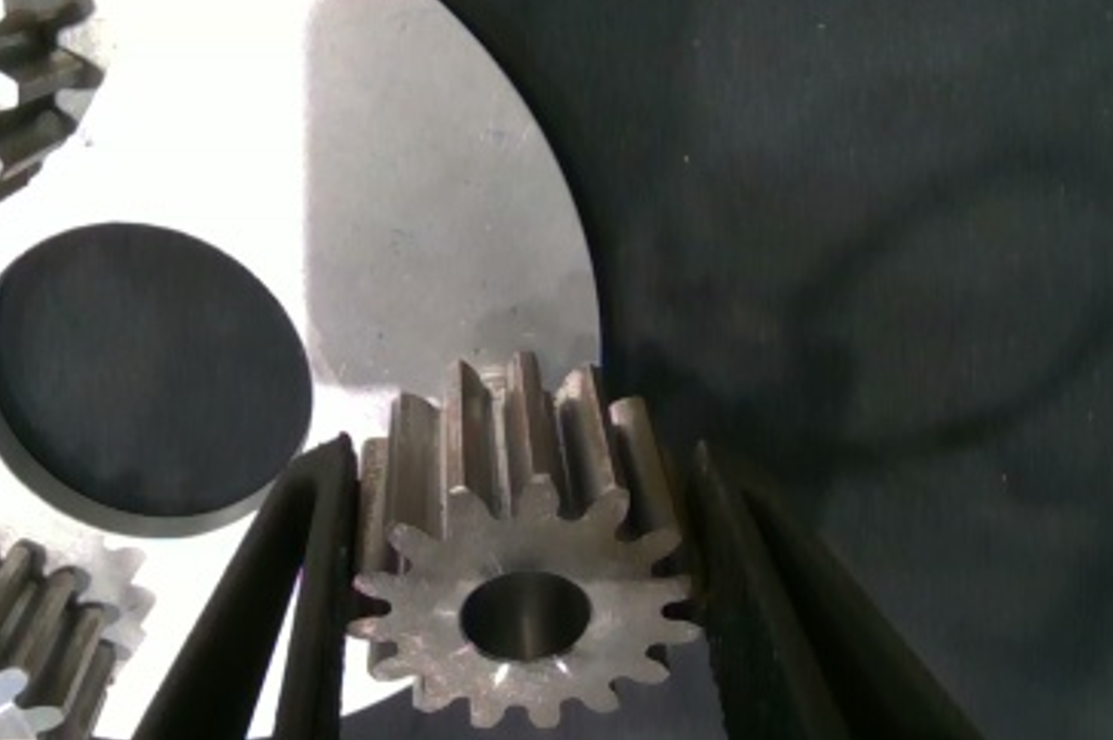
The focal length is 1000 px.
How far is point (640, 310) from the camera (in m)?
0.155
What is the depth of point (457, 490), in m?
0.104
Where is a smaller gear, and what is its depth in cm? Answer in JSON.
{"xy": [521, 533], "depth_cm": 10.6}
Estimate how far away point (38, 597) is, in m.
0.155
